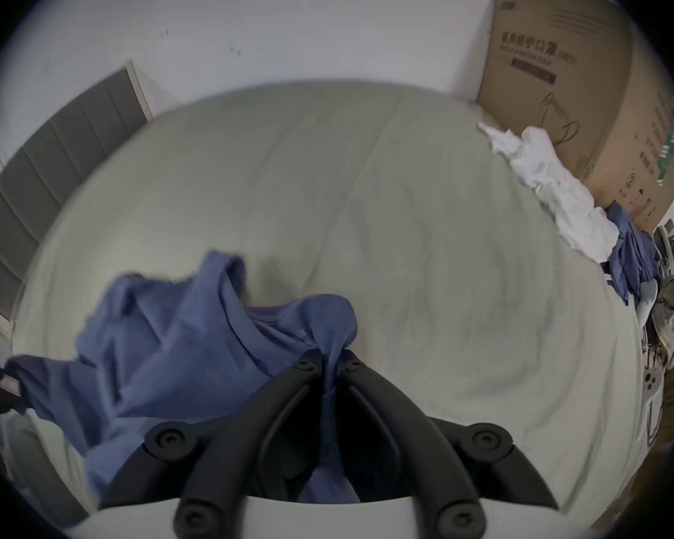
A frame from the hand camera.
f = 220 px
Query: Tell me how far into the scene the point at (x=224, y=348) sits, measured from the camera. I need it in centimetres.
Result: Depth: 13.1 centimetres.
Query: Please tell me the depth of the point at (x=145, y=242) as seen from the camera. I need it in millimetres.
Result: About 191 millimetres from the camera.
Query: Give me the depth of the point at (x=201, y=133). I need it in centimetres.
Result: I'd estimate 34.0 centimetres.
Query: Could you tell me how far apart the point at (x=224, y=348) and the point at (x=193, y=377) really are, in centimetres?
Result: About 3.3 centimetres apart.
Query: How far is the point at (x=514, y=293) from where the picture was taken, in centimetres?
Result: I'd say 15.9 centimetres.
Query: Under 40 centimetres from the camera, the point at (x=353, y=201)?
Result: Yes.
